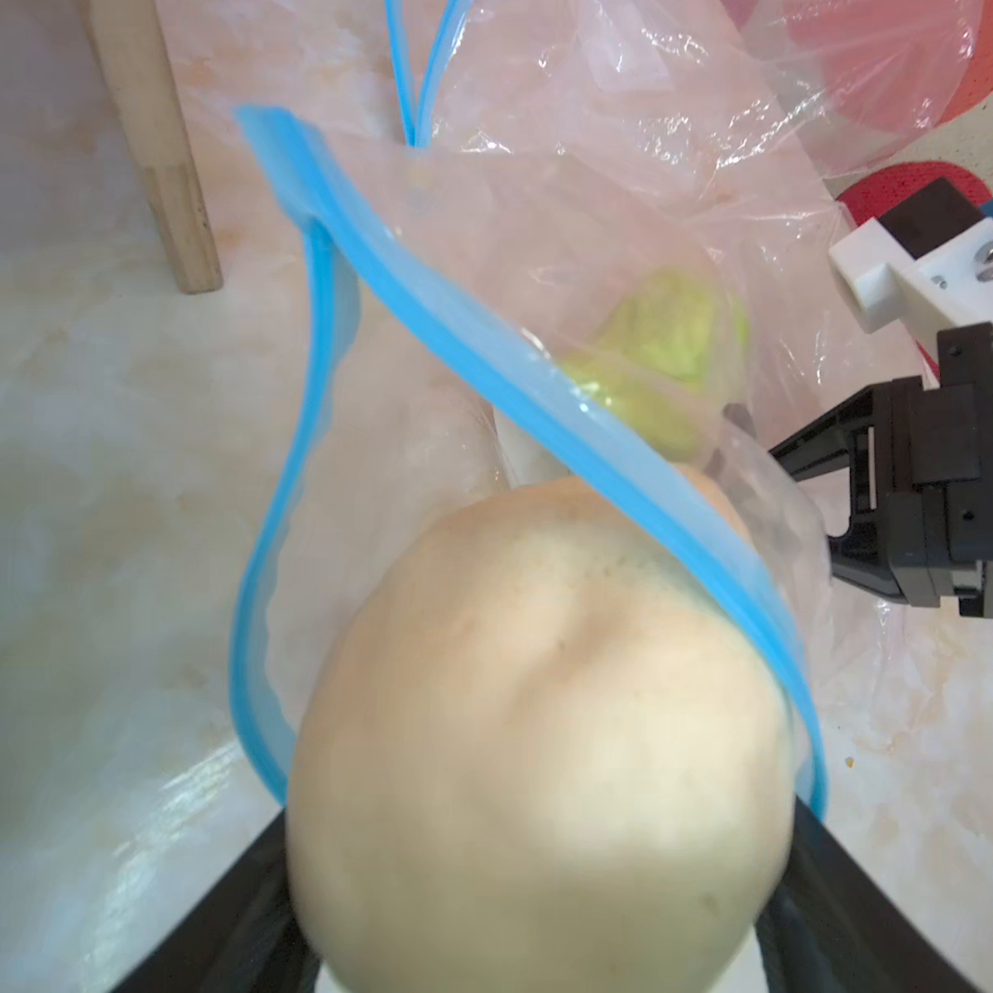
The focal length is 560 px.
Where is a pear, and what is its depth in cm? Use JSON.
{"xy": [534, 732], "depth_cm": 6.4}
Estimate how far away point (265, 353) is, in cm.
20.6
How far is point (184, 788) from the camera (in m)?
0.165
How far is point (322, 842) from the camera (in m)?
0.068
